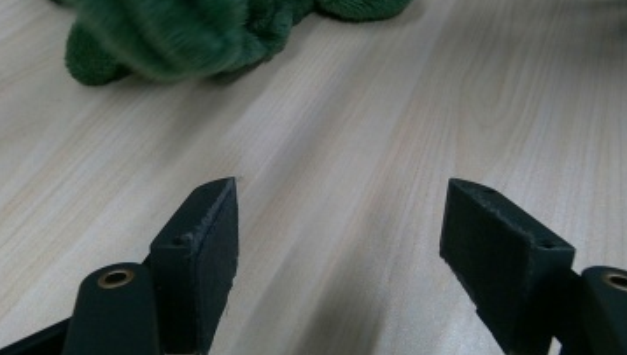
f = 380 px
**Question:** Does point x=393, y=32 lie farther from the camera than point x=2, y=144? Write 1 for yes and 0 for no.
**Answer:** 1

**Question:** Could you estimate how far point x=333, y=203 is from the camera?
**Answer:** 0.148 m

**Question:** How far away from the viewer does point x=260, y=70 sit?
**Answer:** 0.182 m

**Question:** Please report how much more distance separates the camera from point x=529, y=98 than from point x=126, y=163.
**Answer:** 0.038 m

